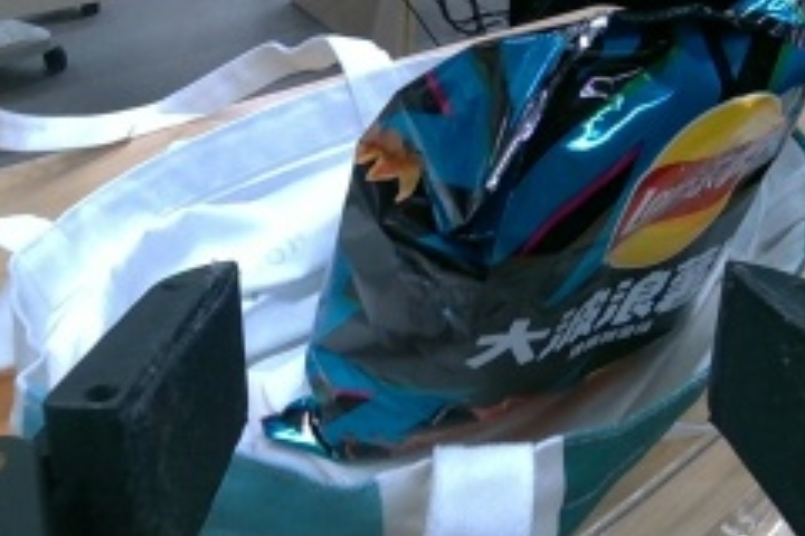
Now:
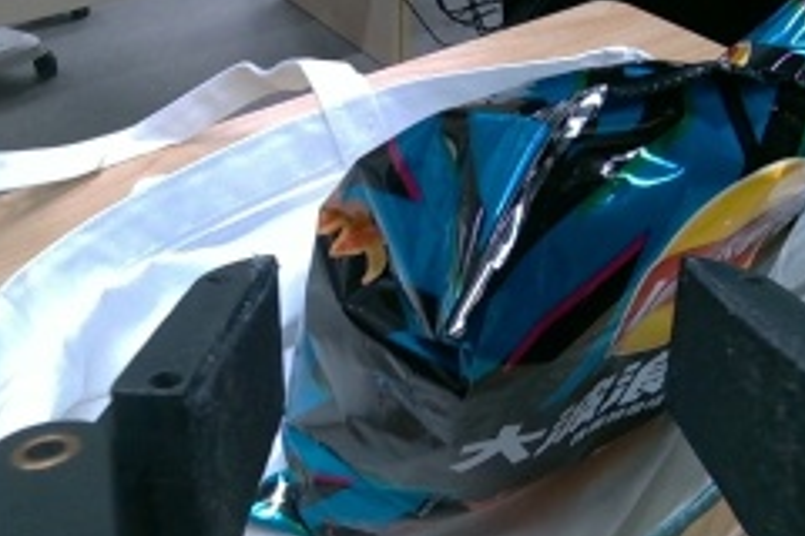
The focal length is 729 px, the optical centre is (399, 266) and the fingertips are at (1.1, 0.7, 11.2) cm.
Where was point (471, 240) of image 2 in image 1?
[498, 138]
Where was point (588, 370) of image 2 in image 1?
[587, 274]
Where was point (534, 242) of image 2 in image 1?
[550, 146]
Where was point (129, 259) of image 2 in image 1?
[166, 208]
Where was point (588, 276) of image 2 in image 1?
[591, 178]
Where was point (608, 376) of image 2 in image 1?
[604, 288]
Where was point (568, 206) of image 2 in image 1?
[577, 118]
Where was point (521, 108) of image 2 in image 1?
[542, 32]
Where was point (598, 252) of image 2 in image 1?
[601, 157]
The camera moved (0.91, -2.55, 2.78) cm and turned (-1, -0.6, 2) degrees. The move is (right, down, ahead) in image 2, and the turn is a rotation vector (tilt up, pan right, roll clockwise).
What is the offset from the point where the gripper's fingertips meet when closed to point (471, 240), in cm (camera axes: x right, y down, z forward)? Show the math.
Same point in image 1: (498, 138)
Lens distortion: small
Corrected for the turn = (498, 138) rotated by (1, 0.6, -2) degrees = (501, 121)
Disparity in y = 121 - 240 = -119 px
Pixels from centre = 121 - 266 = -145 px
Depth = (focal length × move down - pixels from centre × move ahead) / disparity = (729 × (-2.55) - (-145) × 2.78) / (-119) = (-1858.95 - (-403.1)) / (-119) = -1455.85 / (-119) = 12.2 cm
Right of the camera = (x - centre x) × depth / focal length = (471 - 399) × 12.2 / 729 = 1.2 cm
Down from the camera = (y - centre y) × depth / focal length = (240 - 266) × 12.2 / 729 = -0.4 cm
Offset = (right, down, depth) - fingertips = (1.2, -0.4, 12.2) - (1.1, 0.7, 11.2) = (0.1, -1.1, 1.0) cm
Between the fingers? maybe
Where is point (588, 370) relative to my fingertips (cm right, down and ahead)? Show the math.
Same point in image 1: (587, 274)
Lens distortion: small
Corrected for the turn = (587, 274) rotated by (1, 0.6, -2) degrees = (595, 255)
Disparity in y = 255 - 370 = -115 px
Pixels from centre = 255 - 266 = -11 px
Depth = (focal length × move down - pixels from centre × move ahead) / disparity = (729 × (-2.55) - (-11) × 2.78) / (-115) = (-1858.95 - (-30.58)) / (-115) = -1828.37 / (-115) = 15.9 cm
Right of the camera = (x - centre x) × depth / focal length = (588 - 399) × 15.9 / 729 = 4.1 cm
Down from the camera = (y - centre y) × depth / focal length = (370 - 266) × 15.9 / 729 = 2.3 cm
Offset = (right, down, depth) - fingertips = (4.1, 2.3, 15.9) - (1.1, 0.7, 11.2) = (3.0, 1.6, 4.7) cm
Between the fingers? no
